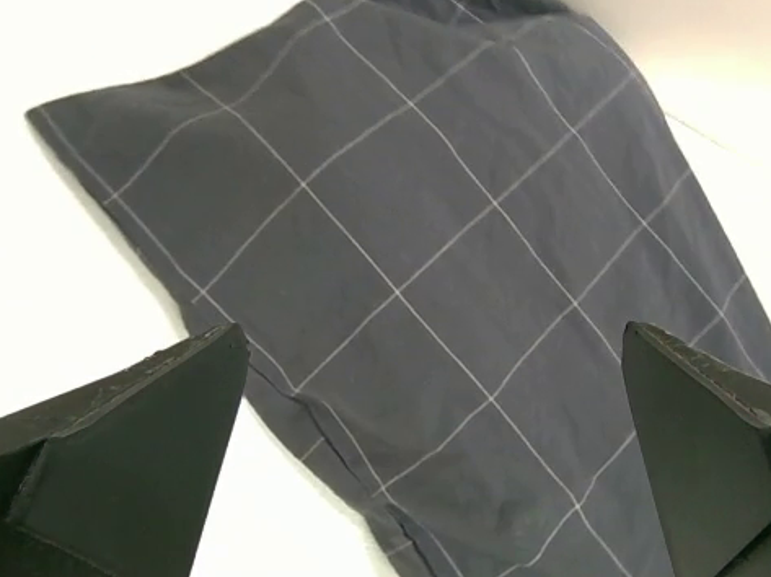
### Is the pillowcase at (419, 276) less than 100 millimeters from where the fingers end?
Nope.

